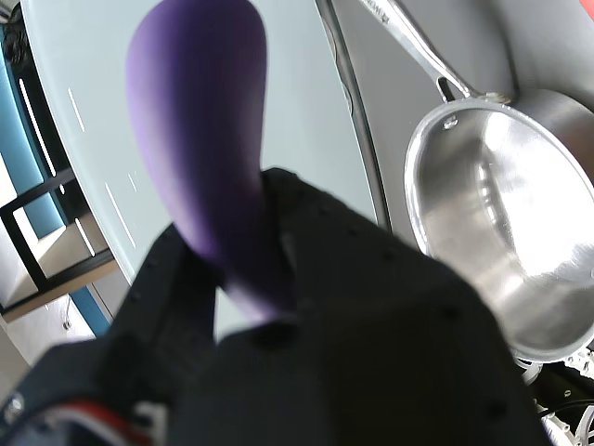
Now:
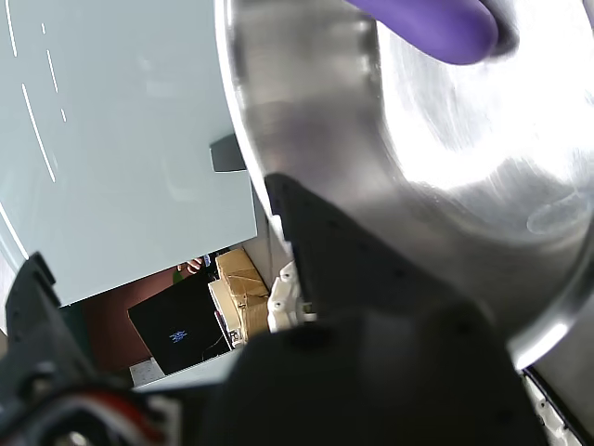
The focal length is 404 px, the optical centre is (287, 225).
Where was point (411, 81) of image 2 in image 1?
[518, 210]
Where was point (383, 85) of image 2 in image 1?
[502, 215]
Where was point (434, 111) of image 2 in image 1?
[533, 225]
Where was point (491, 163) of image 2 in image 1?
[568, 247]
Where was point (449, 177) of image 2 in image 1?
[547, 261]
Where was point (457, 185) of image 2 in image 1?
[551, 264]
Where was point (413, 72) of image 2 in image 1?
[518, 204]
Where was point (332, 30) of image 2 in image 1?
[471, 188]
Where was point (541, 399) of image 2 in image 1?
out of view
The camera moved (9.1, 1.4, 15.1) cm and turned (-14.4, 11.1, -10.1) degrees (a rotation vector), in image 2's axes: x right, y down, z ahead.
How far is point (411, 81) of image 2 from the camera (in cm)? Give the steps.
In image 1: (518, 210)
Lens distortion: too large to triangulate
Estimated depth ≈ 21.1 cm
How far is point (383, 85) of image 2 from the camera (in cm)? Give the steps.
In image 1: (502, 215)
Lens distortion: too large to triangulate
Estimated depth ≈ 22.6 cm
